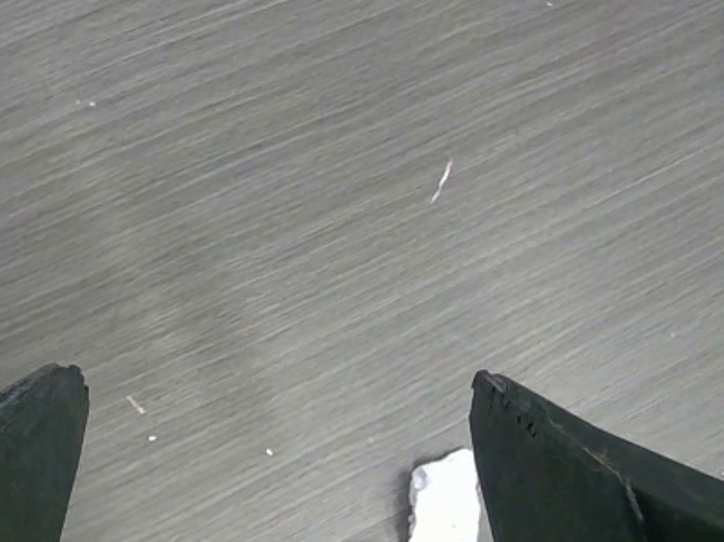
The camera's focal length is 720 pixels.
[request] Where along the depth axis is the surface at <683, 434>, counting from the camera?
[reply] 38.3 centimeters, roughly.
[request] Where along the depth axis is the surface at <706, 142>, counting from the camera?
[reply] 40.1 centimeters, roughly.
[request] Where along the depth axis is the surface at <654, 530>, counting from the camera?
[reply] 7.8 centimeters, roughly.
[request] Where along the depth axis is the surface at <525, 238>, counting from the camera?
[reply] 37.3 centimeters, roughly.
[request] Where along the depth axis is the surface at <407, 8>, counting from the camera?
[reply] 37.0 centimeters, roughly.
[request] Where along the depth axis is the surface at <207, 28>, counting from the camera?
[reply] 34.6 centimeters, roughly.
